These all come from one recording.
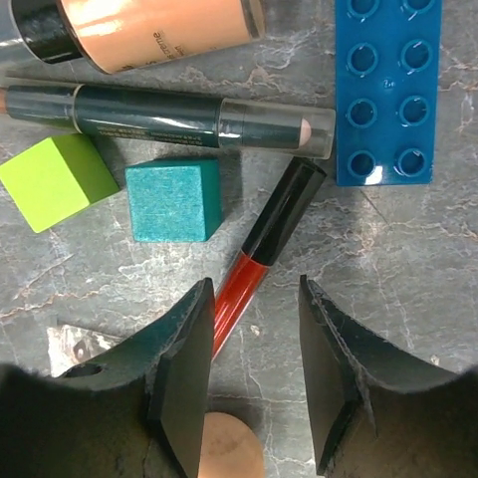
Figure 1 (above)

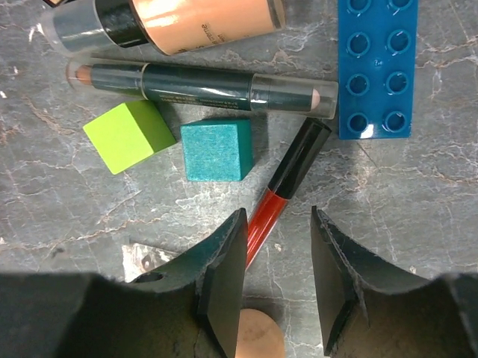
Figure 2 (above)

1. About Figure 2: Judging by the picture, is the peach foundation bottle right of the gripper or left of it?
left
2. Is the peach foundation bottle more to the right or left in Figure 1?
left
